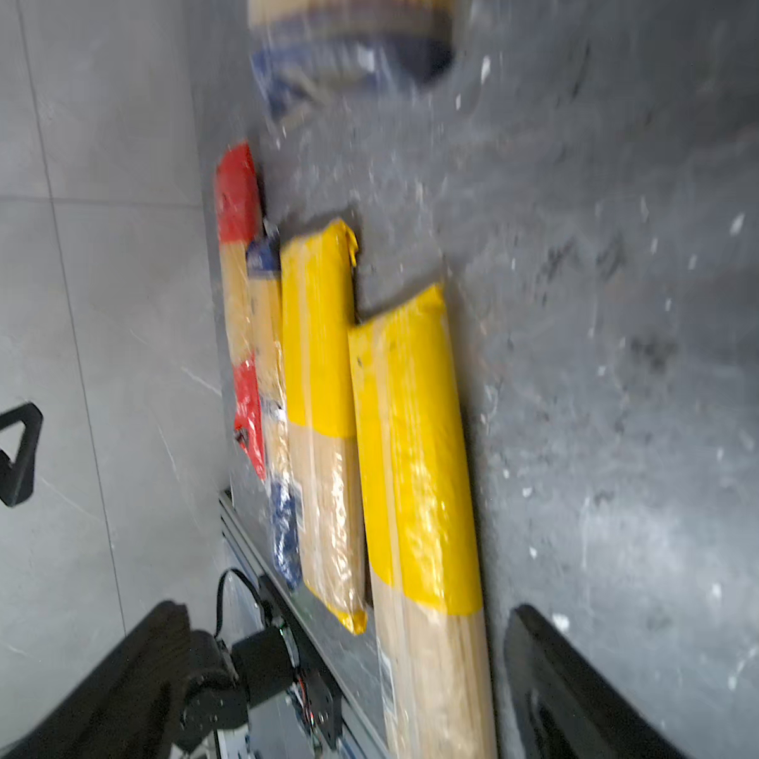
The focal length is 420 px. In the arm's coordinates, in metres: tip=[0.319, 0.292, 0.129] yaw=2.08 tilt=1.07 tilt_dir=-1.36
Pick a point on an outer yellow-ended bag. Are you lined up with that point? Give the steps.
Outer yellow-ended bag: pixel (403, 372)
Spot straight below the gripper: (621, 493)
Offset right in the picture ≈ -0.090 m
Offset up in the picture ≈ 0.030 m
Picture right, in the arm's axes = (cos(yaw), sin(yaw)) = (cos(2.08), sin(2.08)) = (-0.487, 0.873)
Picture up, in the arm's axes = (-sin(yaw), cos(yaw)) = (-0.873, -0.487)
Move = offset right × picture right + offset up × picture up = -0.090 × (-0.487, 0.873) + 0.030 × (-0.873, -0.487) = (0.018, -0.093) m
Goal = tip + move = (0.319, 0.292) + (0.018, -0.093) = (0.337, 0.199) m
Distance to move = √(0.018² + (-0.093)²) = 0.095 m
Lined up (within 0.02 m)? 0.095 ≥ 0.02, so no
